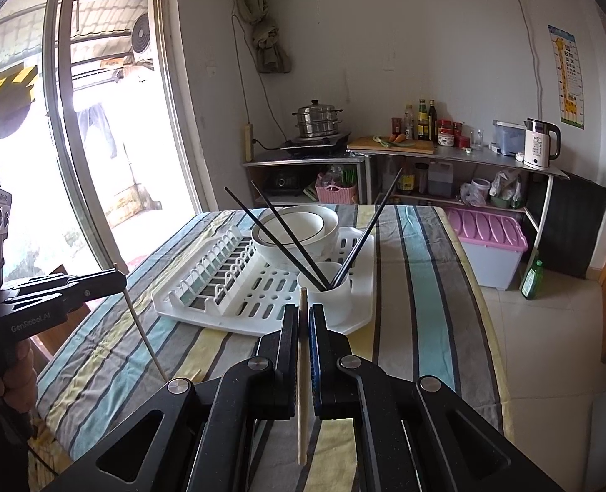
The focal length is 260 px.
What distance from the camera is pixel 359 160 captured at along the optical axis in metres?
1.187

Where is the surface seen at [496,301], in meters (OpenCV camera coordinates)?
(1.065, 0.302, 1.092)

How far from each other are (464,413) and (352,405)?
3.4cm

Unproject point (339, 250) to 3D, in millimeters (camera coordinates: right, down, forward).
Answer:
(69, 9, 484)

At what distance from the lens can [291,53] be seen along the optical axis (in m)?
1.411

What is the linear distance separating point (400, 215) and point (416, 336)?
356 millimetres

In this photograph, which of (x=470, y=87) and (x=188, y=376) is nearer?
(x=188, y=376)

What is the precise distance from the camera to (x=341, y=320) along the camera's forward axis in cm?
32.3

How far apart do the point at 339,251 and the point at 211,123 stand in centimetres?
114.1

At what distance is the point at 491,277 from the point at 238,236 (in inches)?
52.17

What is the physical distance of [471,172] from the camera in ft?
4.301

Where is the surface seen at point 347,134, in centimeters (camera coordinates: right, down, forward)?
(27.1, -67.3, 143.1)

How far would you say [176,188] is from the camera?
1373 mm

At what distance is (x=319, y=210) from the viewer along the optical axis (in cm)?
48.1

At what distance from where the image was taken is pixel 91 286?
0.143 metres

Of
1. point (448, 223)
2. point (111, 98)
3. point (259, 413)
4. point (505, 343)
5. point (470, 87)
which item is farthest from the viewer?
point (111, 98)

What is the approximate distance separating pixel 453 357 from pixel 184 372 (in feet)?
1.153

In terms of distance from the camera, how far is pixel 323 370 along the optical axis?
75 millimetres

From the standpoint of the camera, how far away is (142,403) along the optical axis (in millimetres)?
245

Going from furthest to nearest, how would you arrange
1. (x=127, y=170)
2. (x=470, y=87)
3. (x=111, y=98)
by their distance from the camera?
1. (x=127, y=170)
2. (x=111, y=98)
3. (x=470, y=87)

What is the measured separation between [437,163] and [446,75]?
577mm

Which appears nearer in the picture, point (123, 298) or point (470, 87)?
point (123, 298)

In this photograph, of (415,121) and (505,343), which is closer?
(505,343)
